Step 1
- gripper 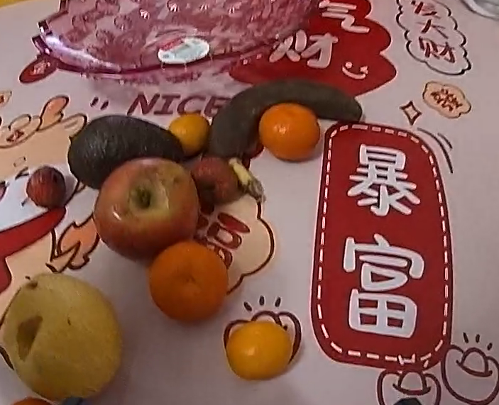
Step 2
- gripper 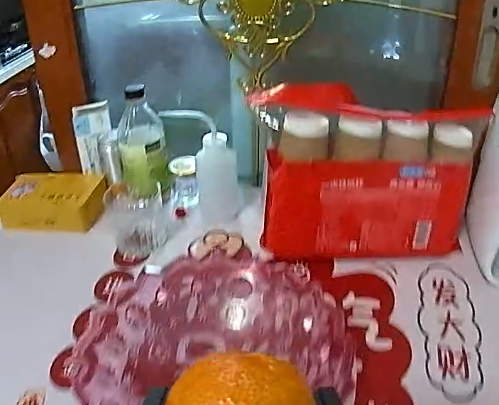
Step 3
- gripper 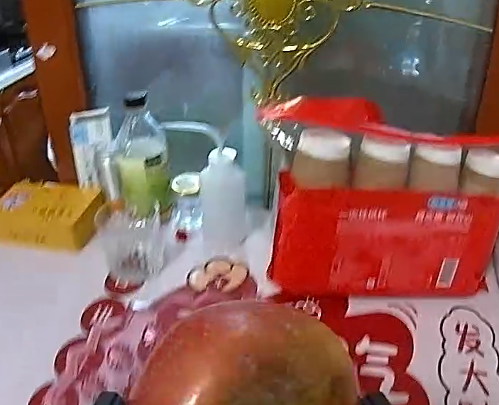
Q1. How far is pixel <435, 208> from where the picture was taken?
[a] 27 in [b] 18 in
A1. [b] 18 in

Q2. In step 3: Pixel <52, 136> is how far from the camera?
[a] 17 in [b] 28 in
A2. [b] 28 in

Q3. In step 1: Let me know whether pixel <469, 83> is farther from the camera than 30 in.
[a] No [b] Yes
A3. [a] No

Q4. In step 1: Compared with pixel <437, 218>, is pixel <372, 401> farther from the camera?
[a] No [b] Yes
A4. [a] No

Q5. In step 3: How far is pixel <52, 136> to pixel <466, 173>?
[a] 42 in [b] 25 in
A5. [b] 25 in

